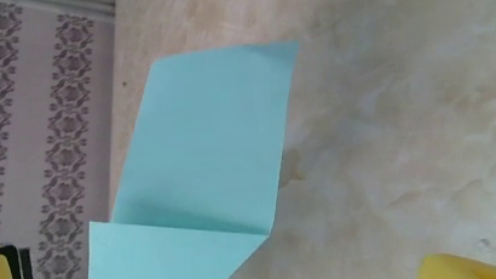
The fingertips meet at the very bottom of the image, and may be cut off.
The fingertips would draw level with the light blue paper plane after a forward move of 0.100 m.
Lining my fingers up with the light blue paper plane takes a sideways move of 0.008 m left.
